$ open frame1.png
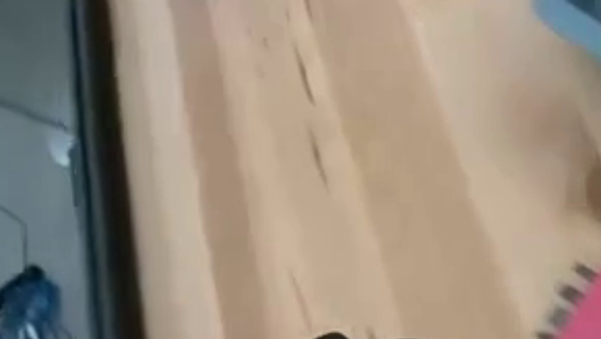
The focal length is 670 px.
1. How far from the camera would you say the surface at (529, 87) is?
Looks like 241 mm.
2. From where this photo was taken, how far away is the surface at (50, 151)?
It's 2101 mm away.
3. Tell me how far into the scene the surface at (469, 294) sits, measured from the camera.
It's 230 mm away.
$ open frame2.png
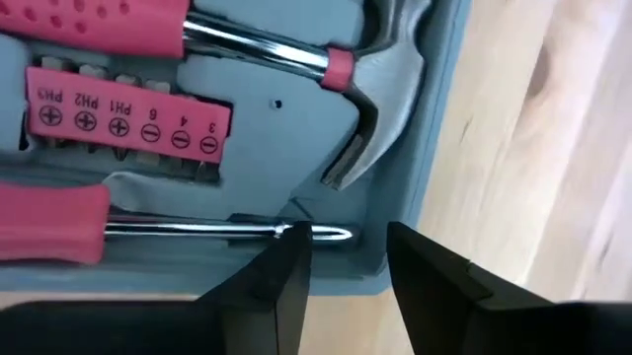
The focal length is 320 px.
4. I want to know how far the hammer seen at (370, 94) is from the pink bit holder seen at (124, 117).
~77 mm
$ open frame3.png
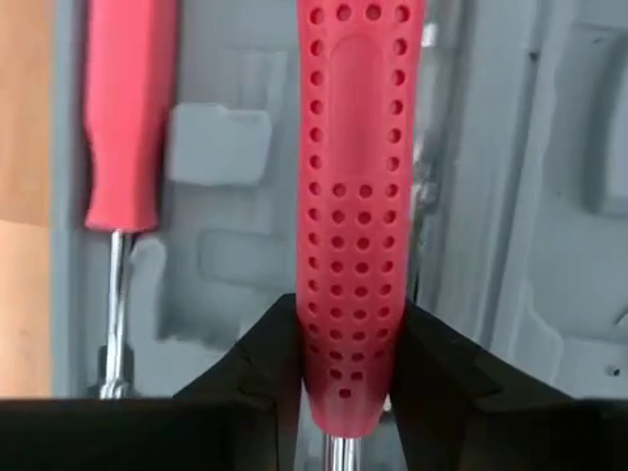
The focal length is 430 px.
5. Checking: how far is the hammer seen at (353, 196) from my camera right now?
Around 74 mm.
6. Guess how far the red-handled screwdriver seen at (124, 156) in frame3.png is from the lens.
It's about 129 mm away.
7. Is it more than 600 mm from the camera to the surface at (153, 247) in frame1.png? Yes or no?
No.
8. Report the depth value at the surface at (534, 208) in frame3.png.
It's roughly 133 mm from the lens.
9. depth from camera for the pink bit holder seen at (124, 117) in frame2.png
Somewhere near 92 mm.
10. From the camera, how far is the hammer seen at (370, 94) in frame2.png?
Its depth is about 108 mm.
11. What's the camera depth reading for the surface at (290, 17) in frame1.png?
The camera is 338 mm from the surface at (290, 17) in frame1.png.
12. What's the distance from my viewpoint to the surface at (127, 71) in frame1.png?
It's 422 mm away.
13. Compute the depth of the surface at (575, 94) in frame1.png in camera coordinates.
229 mm from the camera.
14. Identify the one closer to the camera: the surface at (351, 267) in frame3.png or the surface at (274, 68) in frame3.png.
The surface at (351, 267) in frame3.png is closest.
